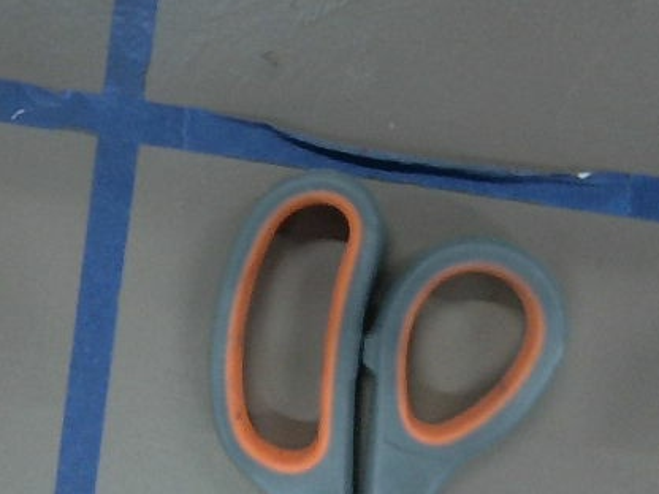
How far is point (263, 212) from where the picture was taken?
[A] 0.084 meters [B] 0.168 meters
[B]
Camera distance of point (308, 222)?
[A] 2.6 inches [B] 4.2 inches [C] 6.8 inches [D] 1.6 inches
[C]
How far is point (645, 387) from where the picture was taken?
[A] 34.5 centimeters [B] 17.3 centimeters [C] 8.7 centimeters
[B]
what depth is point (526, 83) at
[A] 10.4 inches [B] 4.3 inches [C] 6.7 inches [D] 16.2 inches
[C]
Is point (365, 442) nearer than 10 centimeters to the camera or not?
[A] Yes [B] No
[B]
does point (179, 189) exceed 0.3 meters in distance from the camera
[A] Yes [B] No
[B]
